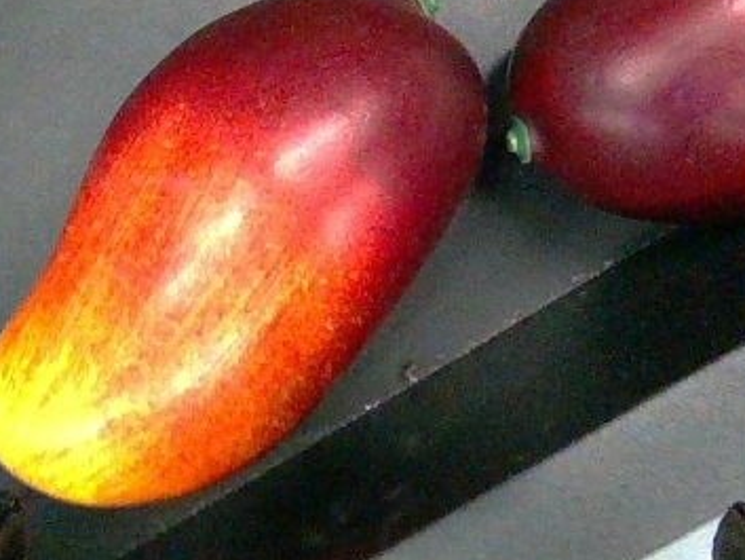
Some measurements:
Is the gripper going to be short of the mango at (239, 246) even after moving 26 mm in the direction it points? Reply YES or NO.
YES
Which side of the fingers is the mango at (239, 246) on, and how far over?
Left: 1.8 cm
